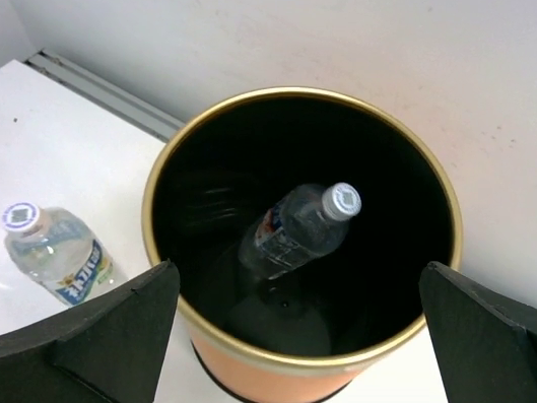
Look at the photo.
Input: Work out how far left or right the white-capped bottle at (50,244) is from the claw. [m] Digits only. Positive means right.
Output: -0.217
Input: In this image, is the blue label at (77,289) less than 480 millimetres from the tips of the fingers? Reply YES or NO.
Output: YES
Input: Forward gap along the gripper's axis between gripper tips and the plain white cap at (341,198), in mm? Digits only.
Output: 147
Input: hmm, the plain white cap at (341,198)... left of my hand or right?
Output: right
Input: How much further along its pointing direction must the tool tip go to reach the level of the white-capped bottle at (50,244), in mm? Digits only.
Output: 124
